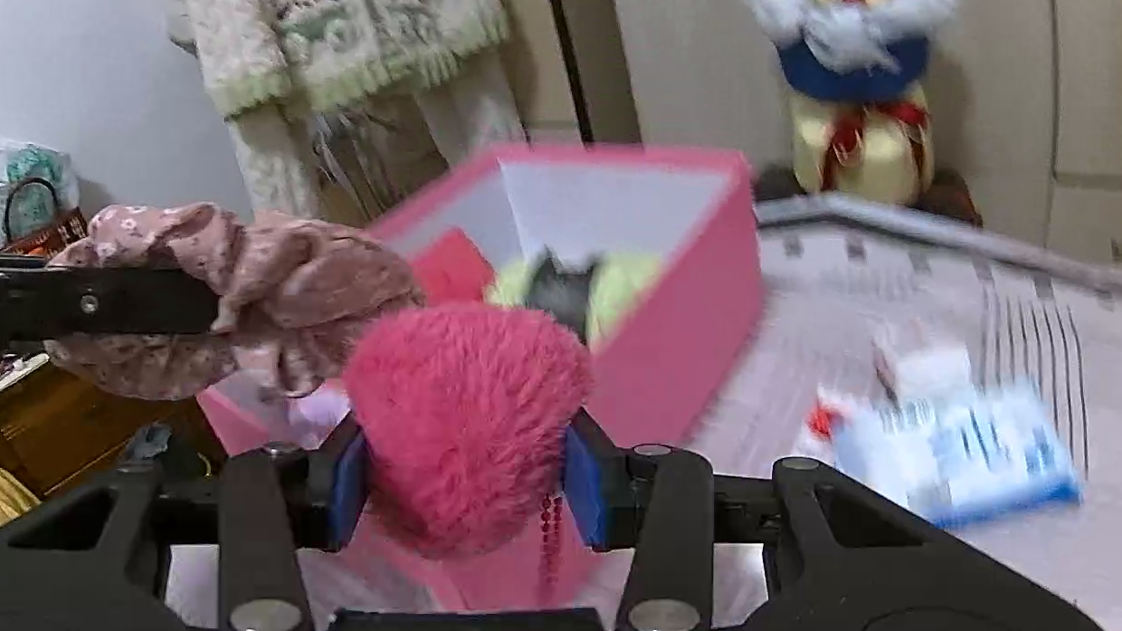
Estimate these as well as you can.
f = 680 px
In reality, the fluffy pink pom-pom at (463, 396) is 4.1 centimetres wide.
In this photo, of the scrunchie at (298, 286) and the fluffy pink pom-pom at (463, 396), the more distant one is the scrunchie.
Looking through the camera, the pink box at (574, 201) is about 47.9 centimetres away.
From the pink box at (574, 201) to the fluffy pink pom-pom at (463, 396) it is 36.7 centimetres.
